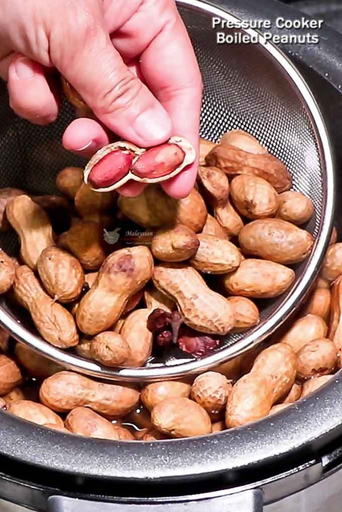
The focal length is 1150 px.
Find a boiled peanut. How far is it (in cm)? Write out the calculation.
Location: (87, 395)
Endpoints: (40, 389), (137, 401)
Apparent size = √((137 - 40)² + (401 - 389)²) = 98 px
Physical size ≈ 4.0 cm
Depth = focal length · physical size / apparent size = 1150 · 4.0 / 98 = 46.9 cm
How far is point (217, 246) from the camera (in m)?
0.491
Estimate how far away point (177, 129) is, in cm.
48.0
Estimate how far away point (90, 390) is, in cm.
47.2
